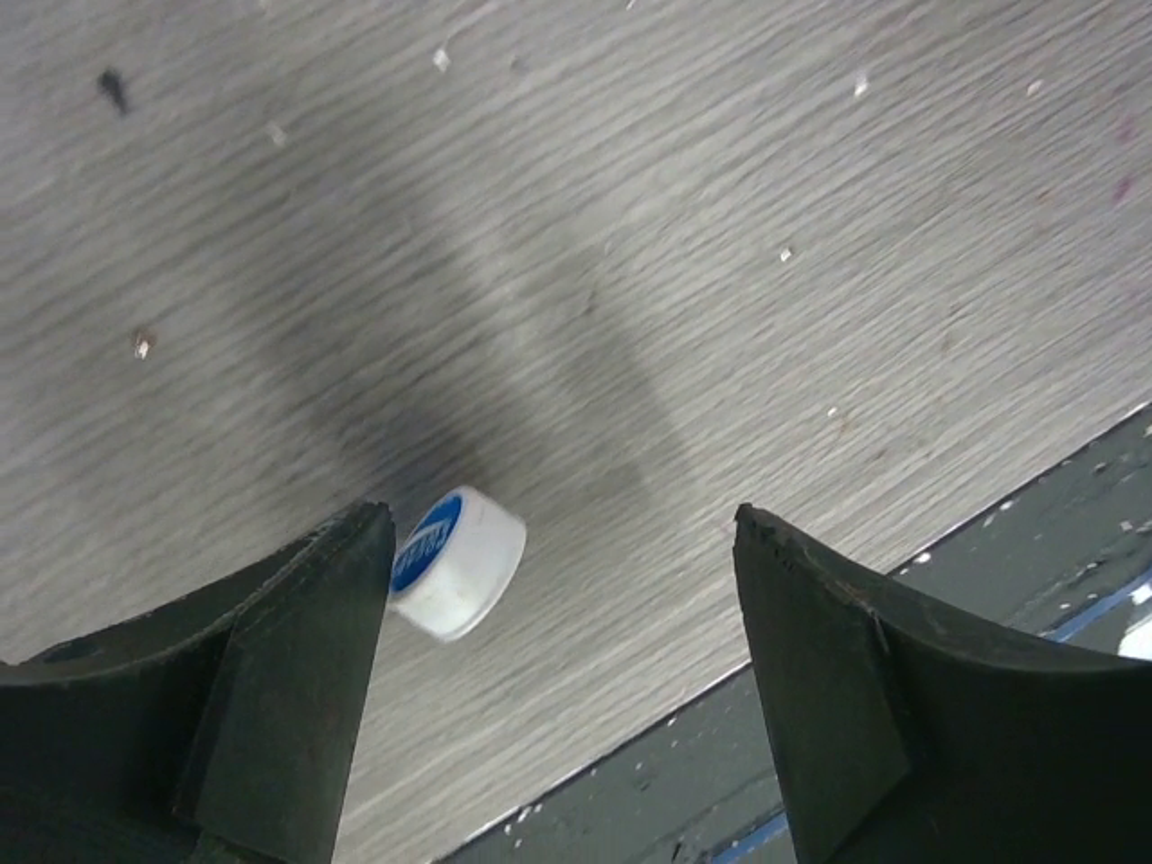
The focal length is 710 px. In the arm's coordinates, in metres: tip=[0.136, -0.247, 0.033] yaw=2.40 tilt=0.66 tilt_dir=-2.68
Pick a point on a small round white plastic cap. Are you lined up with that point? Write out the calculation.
Small round white plastic cap: at (454, 567)
Going straight down, the gripper lands at: (538, 489)
Gap right in the image: about -0.023 m
Gap up in the image: about -0.005 m
Image right, in the arm's axes = (cos(yaw), sin(yaw)) = (cos(2.40), sin(2.40)) = (-0.737, 0.675)
Image up, in the arm's axes = (-sin(yaw), cos(yaw)) = (-0.675, -0.737)
Move = gap right * image right + gap up * image up = -0.023 * (-0.737, 0.675) + (-0.005) * (-0.675, -0.737) = (0.020, -0.012) m
Goal = tip + move = (0.136, -0.247) + (0.020, -0.012) = (0.156, -0.259) m
Distance to move = sqrt(0.020^2 + (-0.012)^2) = 0.023 m
Lined up (within 0.02 m)? 0.023 >= 0.02, so no
